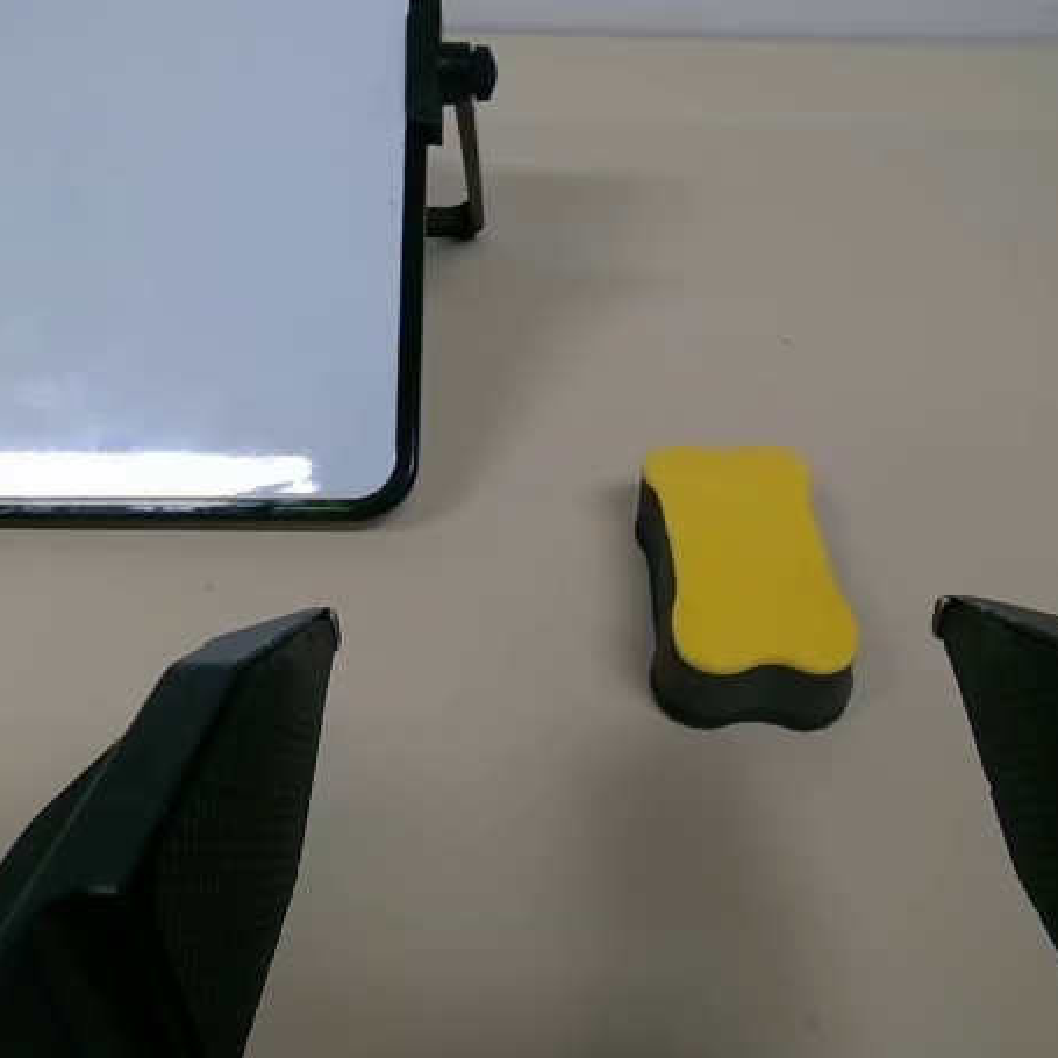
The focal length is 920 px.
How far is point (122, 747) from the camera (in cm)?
6.8
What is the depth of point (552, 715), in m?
0.18
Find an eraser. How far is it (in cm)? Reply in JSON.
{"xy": [745, 582], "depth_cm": 18.8}
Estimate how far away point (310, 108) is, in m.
0.22
